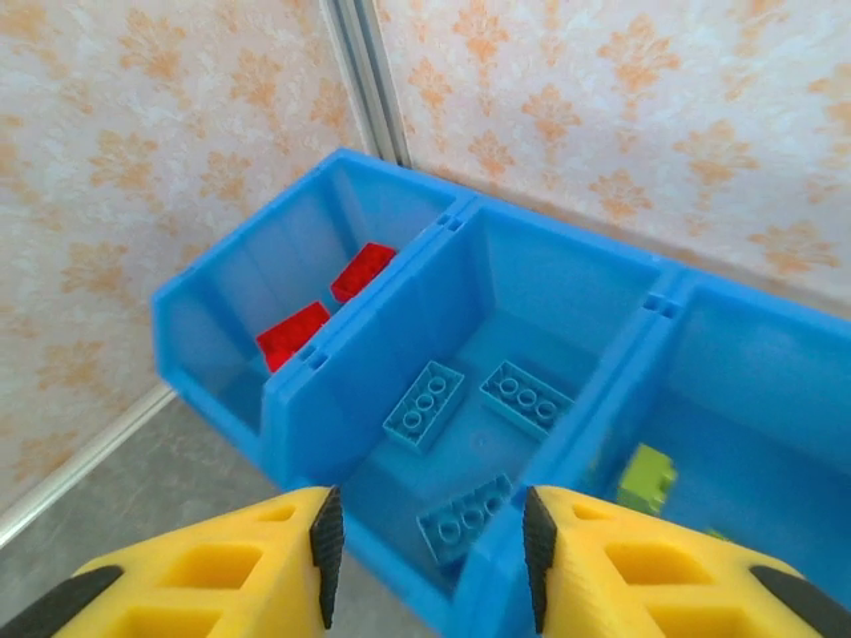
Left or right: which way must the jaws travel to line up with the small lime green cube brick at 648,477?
Right.
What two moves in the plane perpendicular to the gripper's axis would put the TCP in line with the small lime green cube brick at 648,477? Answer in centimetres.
Right 12.9cm, then down 15.0cm.
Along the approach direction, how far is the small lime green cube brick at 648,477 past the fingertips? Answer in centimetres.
Approximately 16.6cm.
